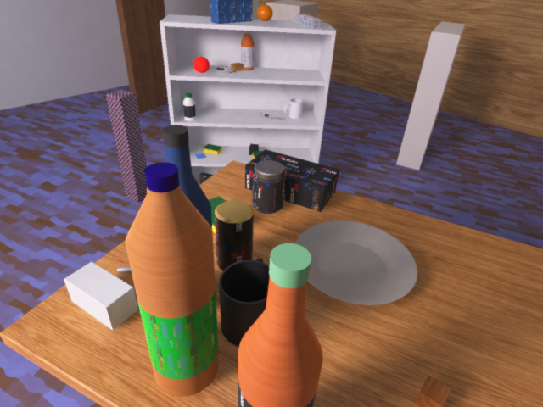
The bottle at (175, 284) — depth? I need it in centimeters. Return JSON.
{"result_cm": 36.8}
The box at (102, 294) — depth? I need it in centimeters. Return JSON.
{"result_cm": 54.9}
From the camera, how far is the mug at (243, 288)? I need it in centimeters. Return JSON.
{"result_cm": 59.0}
